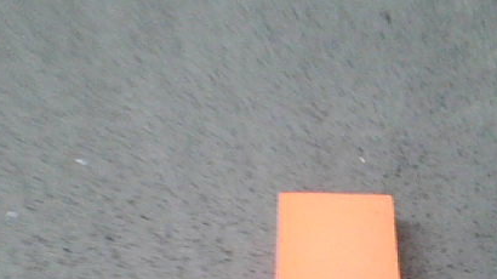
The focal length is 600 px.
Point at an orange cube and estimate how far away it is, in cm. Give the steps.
Position in the image: (336, 262)
Edge pixels: (275, 263), (399, 263)
Size in pixels = 399 − 275 = 124 px
Real size ≈ 6.2 cm
Depth = focal length × real size / size in pixels = 600 × 6.2 / 124 = 30.0 cm
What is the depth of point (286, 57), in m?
0.45
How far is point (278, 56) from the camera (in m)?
0.46
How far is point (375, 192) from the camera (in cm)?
39.2
